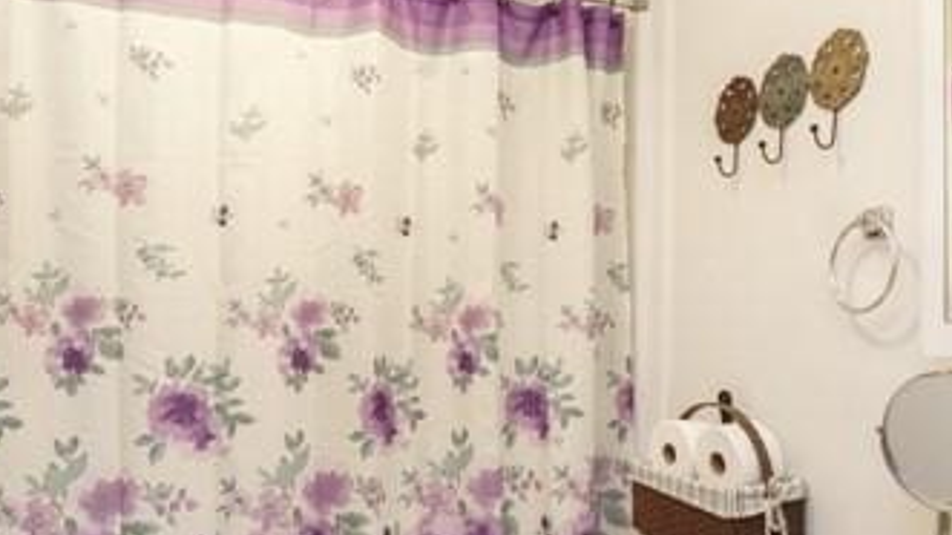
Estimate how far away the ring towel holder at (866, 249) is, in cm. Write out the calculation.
Edge pixels: (863, 209), (863, 316)
Actual size ≈ 17.5 cm
Size in pixels = 316 - 209 = 107 px
Focal length ≈ 740 px
Distance from the camera = focal length · actual size / size in pixels = 740 · 17.5 / 107 = 121.0 cm
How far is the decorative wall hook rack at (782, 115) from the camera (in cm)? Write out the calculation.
Edge pixels: (784, 53), (778, 163)
Actual size ≈ 20.7 cm
Size in pixels = √((784 - 778)² + (163 - 53)²) = 110 px
Distance from the camera = focal length · actual size / size in pixels = 740 · 20.7 / 110 = 139.3 cm
